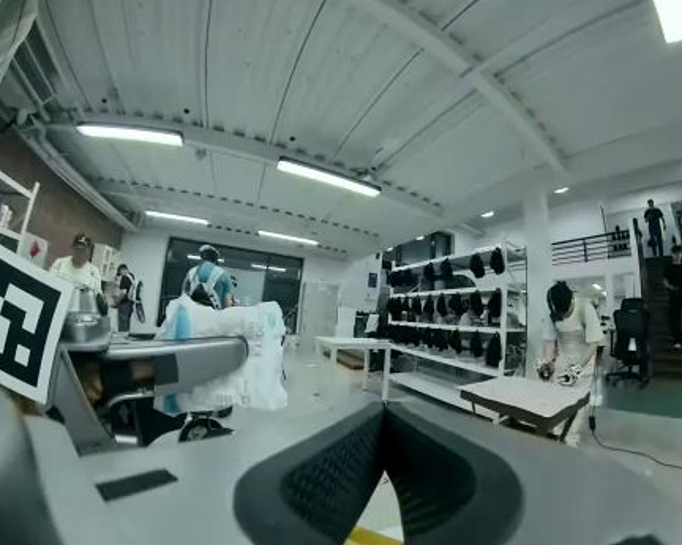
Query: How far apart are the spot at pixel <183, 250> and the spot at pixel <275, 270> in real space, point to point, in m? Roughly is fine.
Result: 2.07 m.
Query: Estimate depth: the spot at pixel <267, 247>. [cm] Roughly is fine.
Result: 532 cm.
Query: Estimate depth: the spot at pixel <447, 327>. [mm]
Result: 2398 mm.
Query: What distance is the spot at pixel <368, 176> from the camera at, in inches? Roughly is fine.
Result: 93 in.
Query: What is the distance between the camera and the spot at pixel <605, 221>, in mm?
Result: 4029 mm.
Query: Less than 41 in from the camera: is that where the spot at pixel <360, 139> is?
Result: No.
